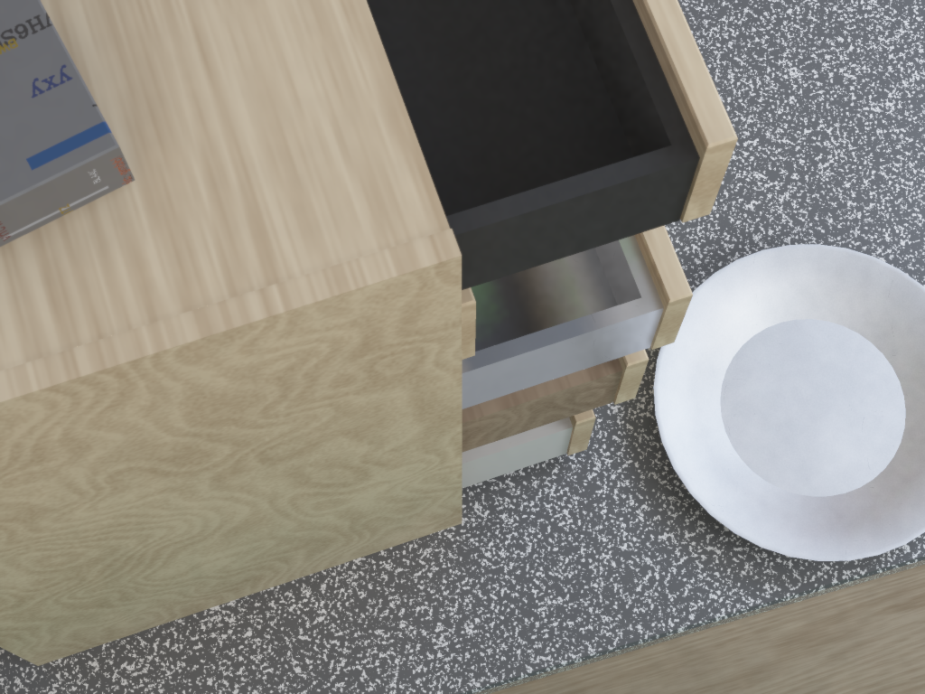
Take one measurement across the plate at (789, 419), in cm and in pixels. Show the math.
True span ~ 19.3 cm
Edges: (789, 245), (789, 556)
Apparent span = 556 - 245 = 311 px
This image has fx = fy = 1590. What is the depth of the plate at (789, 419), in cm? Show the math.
Depth = focal length * true span / apparent span = 1590 * 19.3 / 311 = 98.7 cm
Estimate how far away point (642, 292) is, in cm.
74.2
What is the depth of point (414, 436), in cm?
73.2
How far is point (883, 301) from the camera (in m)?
0.977
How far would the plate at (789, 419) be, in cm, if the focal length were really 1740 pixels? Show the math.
Depth = focal length * true span / apparent span = 1740 * 19.3 / 311 = 108.0 cm
